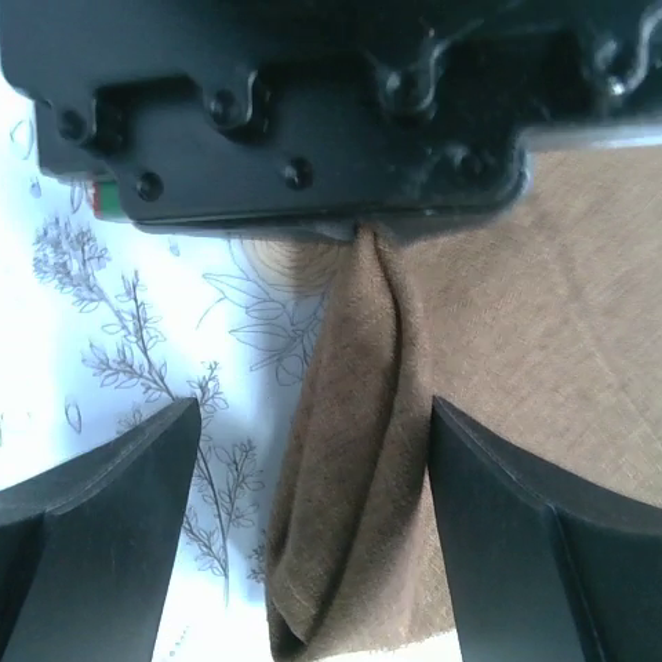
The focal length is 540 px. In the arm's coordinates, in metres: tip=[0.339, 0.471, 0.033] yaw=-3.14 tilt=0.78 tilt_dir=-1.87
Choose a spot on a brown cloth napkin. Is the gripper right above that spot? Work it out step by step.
Brown cloth napkin: pixel (584, 323)
Spot straight below the gripper: (308, 406)
Offset right in the image ≈ 0.104 m
Offset up in the image ≈ 0.019 m
Image right, in the arm's axes = (cos(yaw), sin(yaw)) = (cos(-3.14), sin(-3.14)) = (-1.000, -0.002)
Image up, in the arm's axes = (-sin(yaw), cos(yaw)) = (0.002, -1.000)
Move = offset right * image right + offset up * image up = 0.104 * (-1.000, -0.002) + 0.019 * (0.002, -1.000) = (-0.104, -0.019) m
Target = tip + move = (0.339, 0.471) + (-0.104, -0.019) = (0.235, 0.452) m
Distance to move = sqrt((-0.104)^2 + (-0.019)^2) = 0.106 m
Lined up (within 0.02 m)? 0.106 >= 0.02, so no
